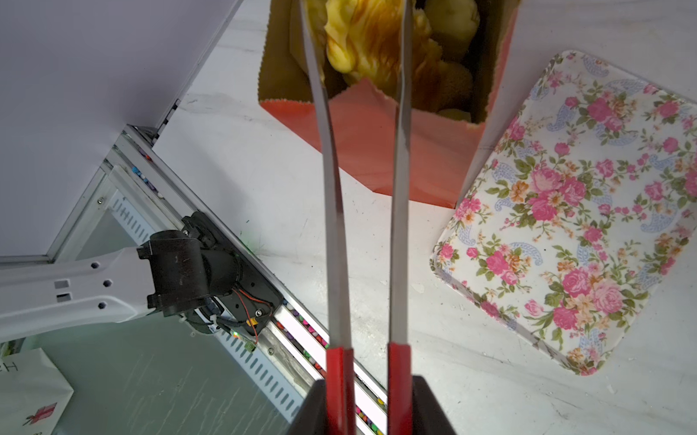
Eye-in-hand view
[request] camera to the surface at (x=112, y=55) distance pls
Round it. Answer in a sentence.
[reply] The surface at (x=112, y=55) appears at a camera distance of 48 centimeters.
[request] the camera and the surface at (x=70, y=120) less than 23 centimeters apart? Yes or no?
[reply] No.
[request] Which is closer to the camera if you compare the surface at (x=479, y=223) and the surface at (x=145, y=202)? Answer in a sentence.
[reply] Between the surface at (x=479, y=223) and the surface at (x=145, y=202), the lens is nearest to the surface at (x=479, y=223).
[request] Which one is more in the foreground, the surface at (x=106, y=0) or the surface at (x=328, y=395)? Answer in a sentence.
[reply] The nearer to the camera, of the surface at (x=106, y=0) and the surface at (x=328, y=395), is the surface at (x=328, y=395).
